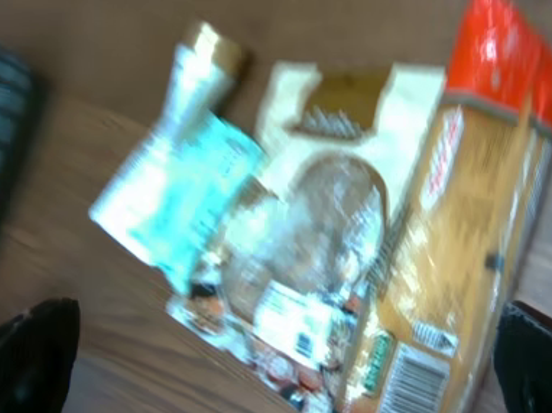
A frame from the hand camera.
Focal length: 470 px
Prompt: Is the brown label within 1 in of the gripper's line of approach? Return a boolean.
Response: False

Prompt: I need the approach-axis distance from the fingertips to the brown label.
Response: 9.8 in

